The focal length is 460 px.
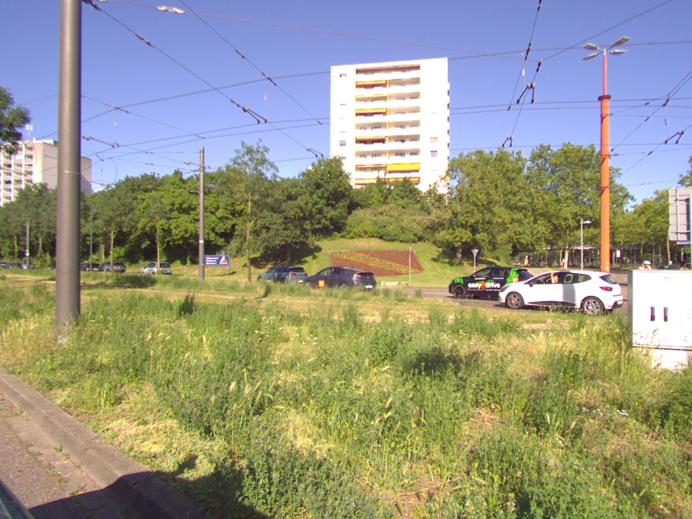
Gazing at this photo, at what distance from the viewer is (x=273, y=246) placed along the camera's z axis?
43.1 metres

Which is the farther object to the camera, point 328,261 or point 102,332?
point 328,261

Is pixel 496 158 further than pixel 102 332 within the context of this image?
Yes

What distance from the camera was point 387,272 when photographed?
43600mm

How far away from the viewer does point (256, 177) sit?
78.4 ft

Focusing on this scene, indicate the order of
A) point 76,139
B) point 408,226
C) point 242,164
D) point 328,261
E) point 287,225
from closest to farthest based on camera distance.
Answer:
1. point 76,139
2. point 242,164
3. point 287,225
4. point 328,261
5. point 408,226

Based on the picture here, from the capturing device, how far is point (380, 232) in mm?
53427

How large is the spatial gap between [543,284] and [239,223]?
45.5 m

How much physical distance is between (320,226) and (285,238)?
9.86 m

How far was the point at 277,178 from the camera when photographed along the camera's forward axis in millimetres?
25394

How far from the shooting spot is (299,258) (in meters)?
49.9

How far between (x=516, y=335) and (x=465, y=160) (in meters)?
41.0

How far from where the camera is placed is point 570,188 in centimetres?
6919

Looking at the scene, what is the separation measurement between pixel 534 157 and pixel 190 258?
54.9 metres

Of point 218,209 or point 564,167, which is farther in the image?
point 564,167

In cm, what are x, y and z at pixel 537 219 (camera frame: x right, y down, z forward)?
(3010, -620, 7184)

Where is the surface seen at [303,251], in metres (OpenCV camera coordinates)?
(-4.72, -0.87, 52.07)

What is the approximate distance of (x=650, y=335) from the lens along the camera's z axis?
646cm

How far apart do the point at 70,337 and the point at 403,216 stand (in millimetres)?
51549

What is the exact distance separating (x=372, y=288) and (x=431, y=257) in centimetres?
3183

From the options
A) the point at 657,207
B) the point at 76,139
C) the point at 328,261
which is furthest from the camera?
the point at 657,207

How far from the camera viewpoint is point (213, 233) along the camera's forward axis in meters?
61.0

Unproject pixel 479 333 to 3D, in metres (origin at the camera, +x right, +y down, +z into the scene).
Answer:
(2.55, 1.37, 8.80)
